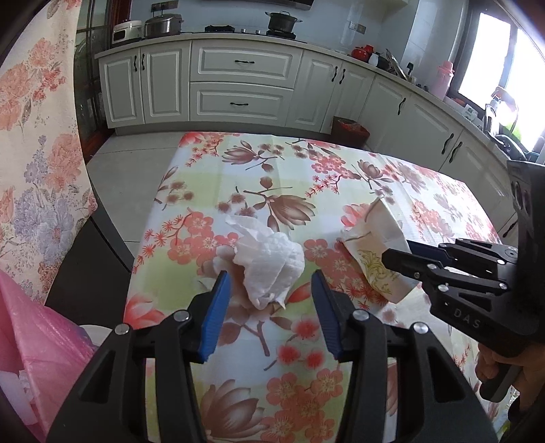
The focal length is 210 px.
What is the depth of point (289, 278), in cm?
14.4
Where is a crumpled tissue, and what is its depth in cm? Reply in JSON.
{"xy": [269, 262], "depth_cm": 14.0}
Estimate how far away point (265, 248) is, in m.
0.142
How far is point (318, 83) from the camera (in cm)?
122.6
